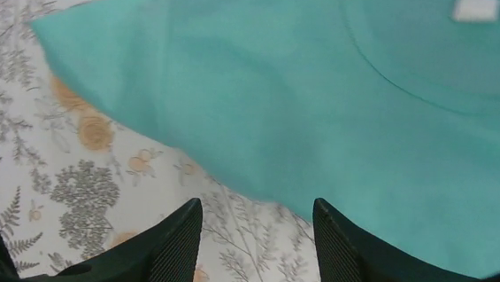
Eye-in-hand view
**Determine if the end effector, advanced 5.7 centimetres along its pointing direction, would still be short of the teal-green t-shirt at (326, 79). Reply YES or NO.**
YES.

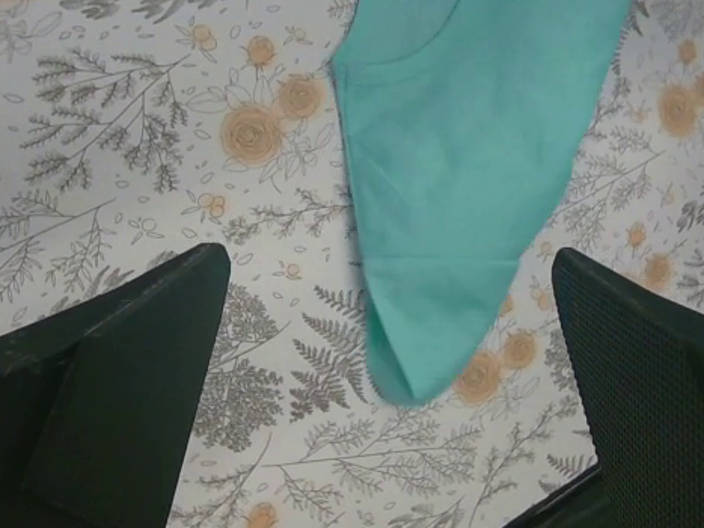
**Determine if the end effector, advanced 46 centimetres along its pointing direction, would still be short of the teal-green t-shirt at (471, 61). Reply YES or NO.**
NO.

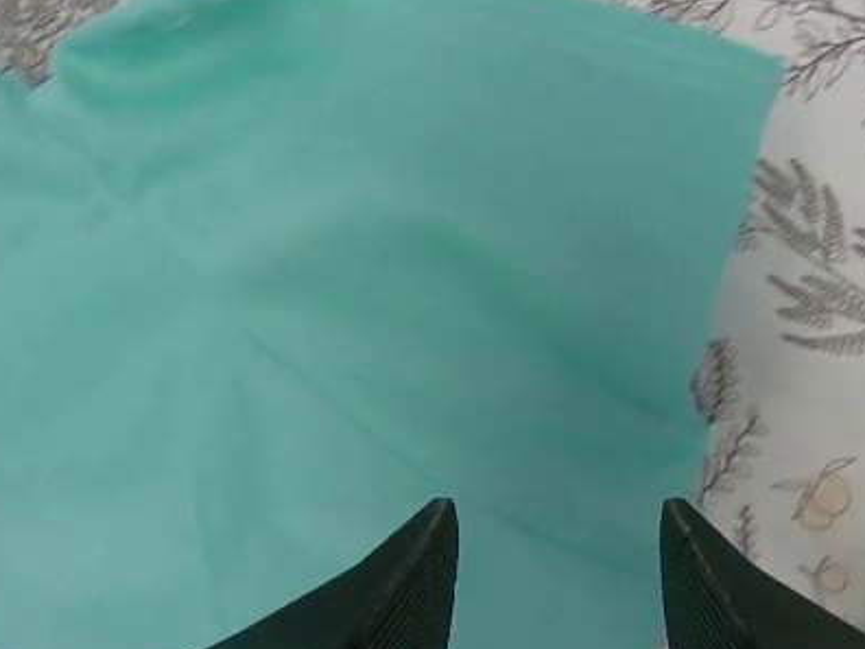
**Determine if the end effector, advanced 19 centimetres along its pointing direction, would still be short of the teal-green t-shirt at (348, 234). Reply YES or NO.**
NO.

